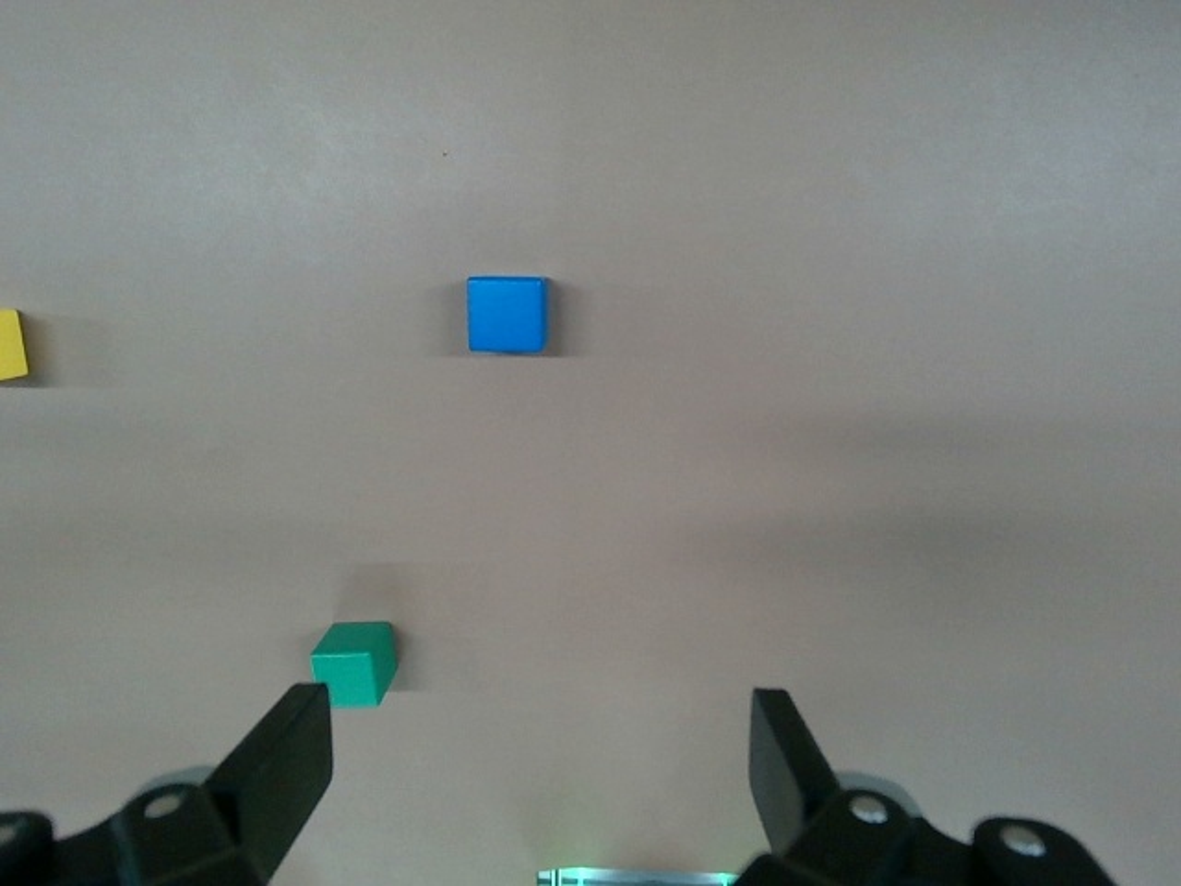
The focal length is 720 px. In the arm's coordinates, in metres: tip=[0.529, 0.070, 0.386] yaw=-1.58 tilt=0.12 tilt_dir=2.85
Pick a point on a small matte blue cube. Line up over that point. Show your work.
Small matte blue cube: pixel (506, 305)
Where the gripper would land: (592, 407)
Gap right in the image ~ -0.055 m
Gap up in the image ~ 0.078 m
Image right, in the arm's axes = (cos(yaw), sin(yaw)) = (cos(-1.58), sin(-1.58)) = (-0.009, -1.000)
Image up, in the arm's axes = (-sin(yaw), cos(yaw)) = (1.000, -0.009)
Move = gap right * image right + gap up * image up = -0.055 * (-0.009, -1.000) + 0.078 * (1.000, -0.009) = (0.078, 0.054) m
Target = tip + move = (0.529, 0.070) + (0.078, 0.054) = (0.607, 0.124) m
Length of the move = sqrt(0.078**2 + 0.054**2) = 0.095 m
Lined up already (within 0.02 m)? 0.095 >= 0.02, so no
